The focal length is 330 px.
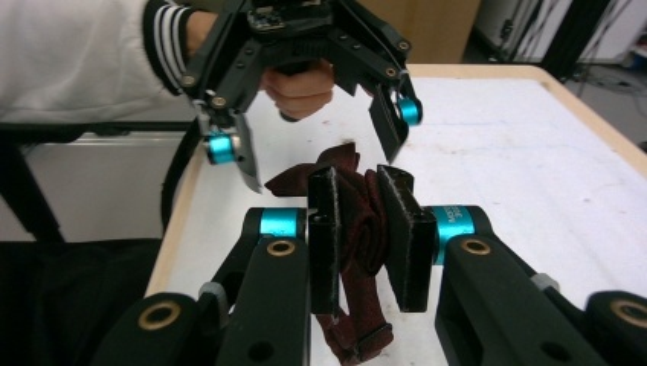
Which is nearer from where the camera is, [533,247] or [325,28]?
[325,28]

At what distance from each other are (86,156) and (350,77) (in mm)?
1547

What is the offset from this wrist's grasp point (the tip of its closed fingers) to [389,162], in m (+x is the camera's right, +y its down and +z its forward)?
(0.030, -0.018, 0.085)

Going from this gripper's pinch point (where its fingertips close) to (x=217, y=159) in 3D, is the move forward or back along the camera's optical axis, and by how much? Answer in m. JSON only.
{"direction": "forward", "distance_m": 0.055}

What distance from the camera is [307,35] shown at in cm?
19.6

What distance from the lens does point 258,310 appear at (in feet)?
0.171

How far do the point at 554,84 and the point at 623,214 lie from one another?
33.4cm

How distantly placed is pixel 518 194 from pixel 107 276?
46.8cm

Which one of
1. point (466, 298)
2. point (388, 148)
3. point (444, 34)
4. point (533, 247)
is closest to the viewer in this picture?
point (466, 298)

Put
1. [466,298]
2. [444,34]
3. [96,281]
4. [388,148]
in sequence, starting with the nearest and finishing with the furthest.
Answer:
1. [466,298]
2. [388,148]
3. [96,281]
4. [444,34]

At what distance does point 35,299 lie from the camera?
34.3cm

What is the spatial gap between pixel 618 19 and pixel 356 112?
2.200 m

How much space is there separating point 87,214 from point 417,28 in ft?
5.669

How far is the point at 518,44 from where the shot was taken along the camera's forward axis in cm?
113.6

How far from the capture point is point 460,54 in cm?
189.3

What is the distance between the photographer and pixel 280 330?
4.8 centimetres

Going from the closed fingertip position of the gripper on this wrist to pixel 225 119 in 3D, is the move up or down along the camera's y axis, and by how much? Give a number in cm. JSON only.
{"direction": "up", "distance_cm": 3.9}

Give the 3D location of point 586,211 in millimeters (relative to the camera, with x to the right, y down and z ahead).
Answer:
(269, 30, 337)

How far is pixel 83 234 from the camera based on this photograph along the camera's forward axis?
3.607 ft

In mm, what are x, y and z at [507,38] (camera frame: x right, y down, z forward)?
(1027, -803, 1845)

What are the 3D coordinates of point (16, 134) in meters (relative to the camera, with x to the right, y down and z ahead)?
(-0.353, -0.054, 0.378)

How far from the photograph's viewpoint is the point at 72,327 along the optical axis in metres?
0.335

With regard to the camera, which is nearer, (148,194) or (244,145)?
(244,145)

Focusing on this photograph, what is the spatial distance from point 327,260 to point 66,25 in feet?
0.983

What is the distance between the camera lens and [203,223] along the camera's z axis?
0.311 meters

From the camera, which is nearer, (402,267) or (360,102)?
(402,267)

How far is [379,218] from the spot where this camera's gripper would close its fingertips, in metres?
0.019
